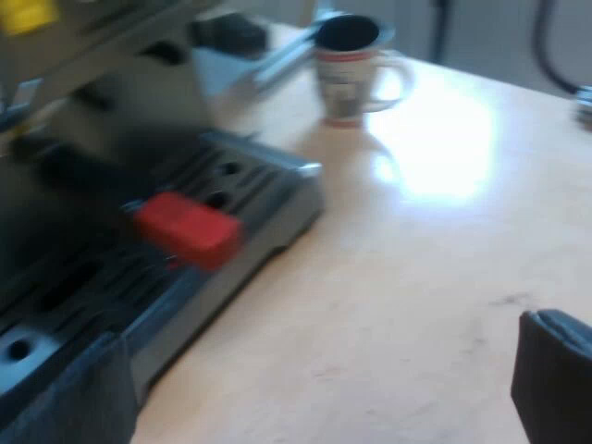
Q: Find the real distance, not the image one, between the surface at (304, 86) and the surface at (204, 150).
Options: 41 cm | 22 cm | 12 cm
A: 22 cm
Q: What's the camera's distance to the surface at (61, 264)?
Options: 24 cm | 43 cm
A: 43 cm
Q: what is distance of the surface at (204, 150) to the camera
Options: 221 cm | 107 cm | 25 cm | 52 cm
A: 52 cm
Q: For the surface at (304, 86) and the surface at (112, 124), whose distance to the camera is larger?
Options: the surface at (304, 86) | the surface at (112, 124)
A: the surface at (304, 86)
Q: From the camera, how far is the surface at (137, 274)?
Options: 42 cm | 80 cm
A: 42 cm
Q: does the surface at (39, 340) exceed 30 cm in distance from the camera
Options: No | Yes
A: Yes
